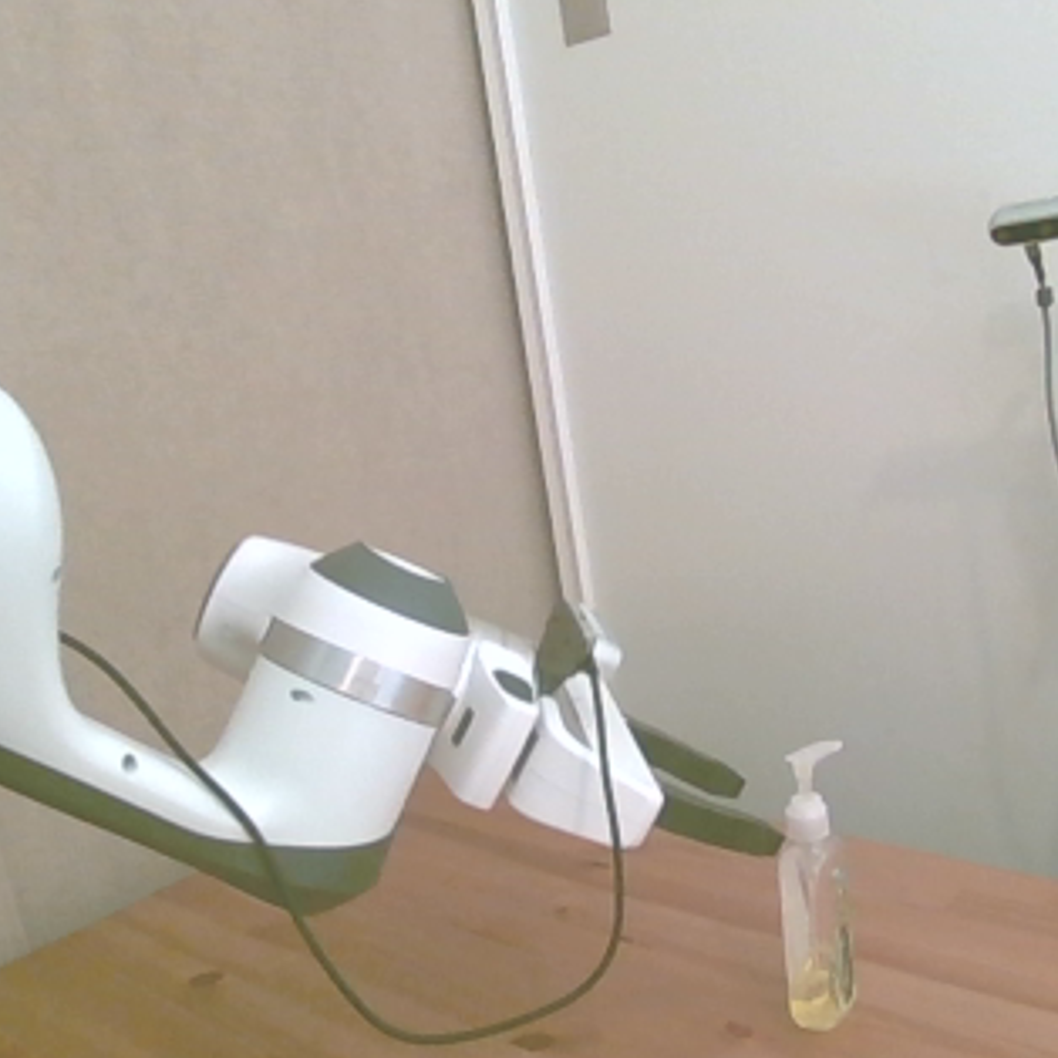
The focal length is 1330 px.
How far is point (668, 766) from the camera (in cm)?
85.4
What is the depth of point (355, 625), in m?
0.625
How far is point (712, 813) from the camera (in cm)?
76.6
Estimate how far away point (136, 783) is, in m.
0.567
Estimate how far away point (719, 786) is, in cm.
86.4
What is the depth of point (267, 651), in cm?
64.0
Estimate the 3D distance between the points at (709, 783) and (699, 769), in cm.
1.2
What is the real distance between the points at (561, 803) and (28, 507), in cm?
31.0
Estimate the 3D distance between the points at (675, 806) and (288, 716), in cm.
23.6
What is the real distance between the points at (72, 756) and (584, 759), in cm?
25.5
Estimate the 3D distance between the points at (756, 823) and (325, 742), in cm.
27.4
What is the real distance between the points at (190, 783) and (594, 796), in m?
0.207
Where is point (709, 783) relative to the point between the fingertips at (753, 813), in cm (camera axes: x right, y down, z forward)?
-2.6, -1.5, 3.1
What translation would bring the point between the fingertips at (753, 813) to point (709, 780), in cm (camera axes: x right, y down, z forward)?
-2.6, -1.7, 3.0
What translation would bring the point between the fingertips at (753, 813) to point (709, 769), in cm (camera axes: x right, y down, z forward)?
-2.6, -2.4, 2.8
